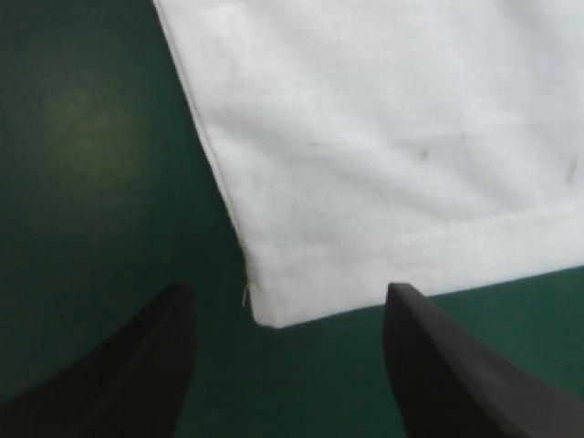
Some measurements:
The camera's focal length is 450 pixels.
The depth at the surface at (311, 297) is 17cm.
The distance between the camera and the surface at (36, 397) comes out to 7cm.
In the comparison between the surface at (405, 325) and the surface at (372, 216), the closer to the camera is the surface at (405, 325).
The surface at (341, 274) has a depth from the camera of 16cm.
